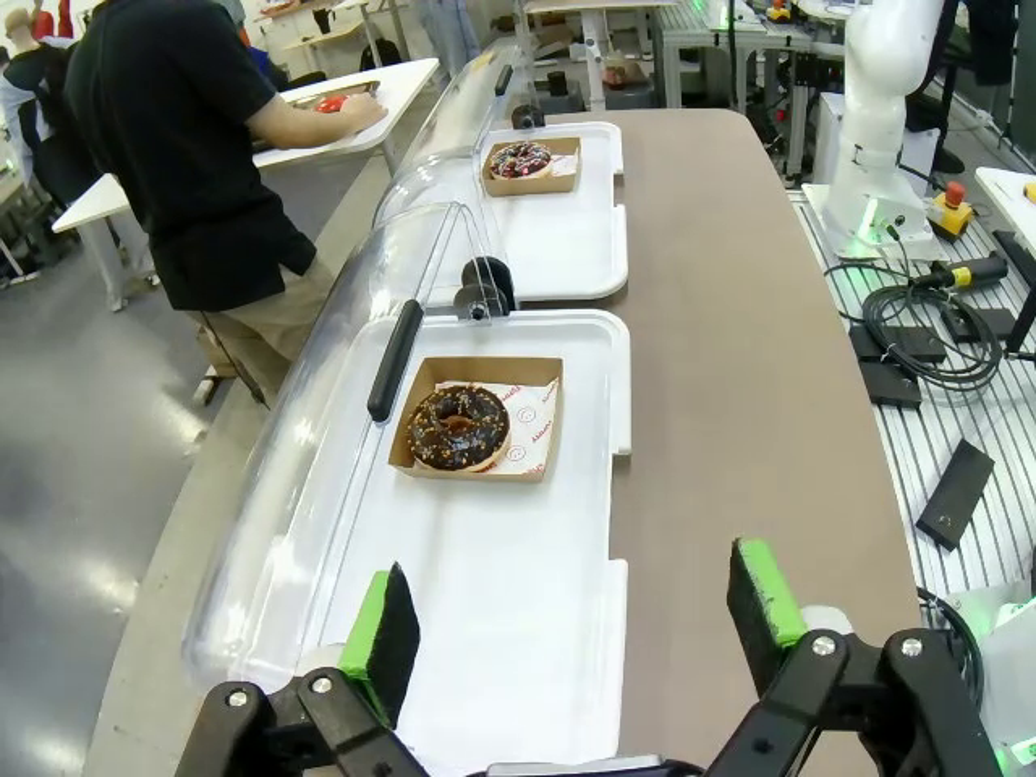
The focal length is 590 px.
**Question:** Taking depth into account, what's the distance between the box at pixel 520,371 and the chocolate donut at pixel 458,424?
**Answer:** Approx. 0.085 metres.

**Question:** Where along the depth axis is the box at pixel 520,371, counting from the camera?
**Answer:** Approx. 0.570 metres.

**Question:** From the camera's point of view, is the chocolate donut at pixel 458,424 or the white tray at pixel 520,591 farther away?
**Answer:** The chocolate donut.

